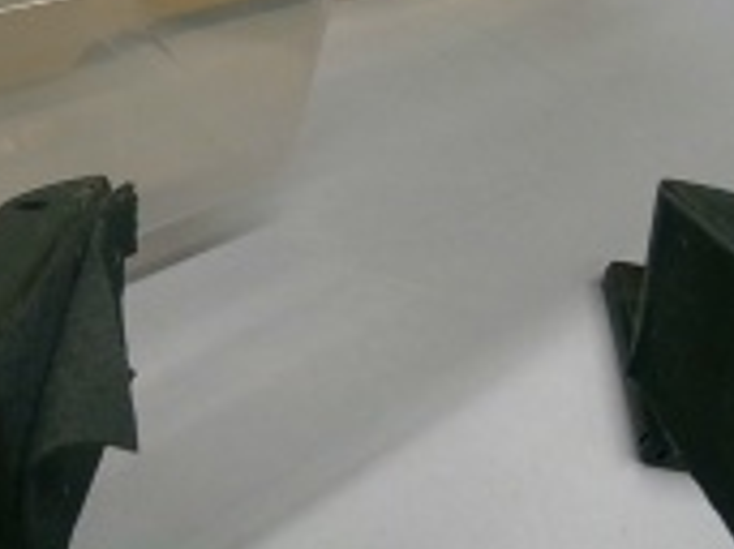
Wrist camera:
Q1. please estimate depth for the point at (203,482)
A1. Depth: 0.176 metres.

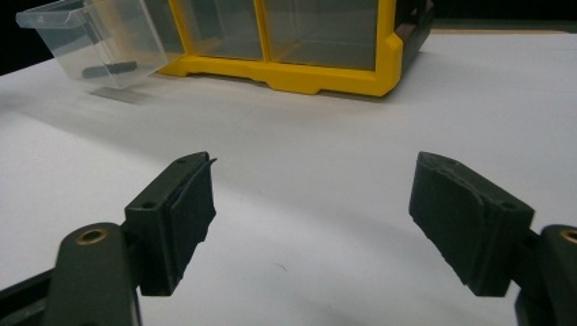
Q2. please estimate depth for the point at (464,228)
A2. Depth: 0.077 metres.

